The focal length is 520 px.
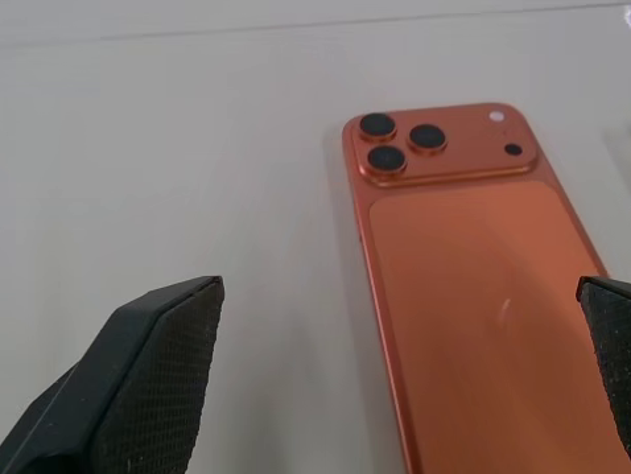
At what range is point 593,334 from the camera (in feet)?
0.310

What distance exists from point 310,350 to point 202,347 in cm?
6.9

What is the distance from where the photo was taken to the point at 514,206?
7.32 inches

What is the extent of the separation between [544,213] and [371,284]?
7.1cm

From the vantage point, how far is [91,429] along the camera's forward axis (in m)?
0.059

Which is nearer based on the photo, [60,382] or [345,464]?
[60,382]

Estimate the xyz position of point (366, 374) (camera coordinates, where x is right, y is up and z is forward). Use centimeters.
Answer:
(1.5, -4.1, 15.2)

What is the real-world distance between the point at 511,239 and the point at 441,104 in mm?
87

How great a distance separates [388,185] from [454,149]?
0.032m

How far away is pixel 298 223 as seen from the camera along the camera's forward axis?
19.5 cm

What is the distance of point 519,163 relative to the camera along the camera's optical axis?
19.6cm

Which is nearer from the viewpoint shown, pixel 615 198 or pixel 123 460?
pixel 123 460

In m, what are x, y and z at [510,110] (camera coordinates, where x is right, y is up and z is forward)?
(0.082, 0.054, 0.215)

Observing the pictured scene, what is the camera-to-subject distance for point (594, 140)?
21.5 cm

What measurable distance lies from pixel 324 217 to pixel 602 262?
0.332ft

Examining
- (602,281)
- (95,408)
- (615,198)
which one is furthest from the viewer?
(615,198)

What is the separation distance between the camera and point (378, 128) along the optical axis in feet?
0.671

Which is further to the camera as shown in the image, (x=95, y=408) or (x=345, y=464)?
(x=345, y=464)

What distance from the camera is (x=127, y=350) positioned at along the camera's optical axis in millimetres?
69

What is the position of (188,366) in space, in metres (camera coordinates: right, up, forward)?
(-0.020, -0.021, 0.085)

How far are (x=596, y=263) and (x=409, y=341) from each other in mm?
72

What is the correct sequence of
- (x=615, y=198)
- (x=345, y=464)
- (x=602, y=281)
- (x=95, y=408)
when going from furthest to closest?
(x=615, y=198), (x=345, y=464), (x=602, y=281), (x=95, y=408)

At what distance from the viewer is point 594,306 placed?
0.094 meters
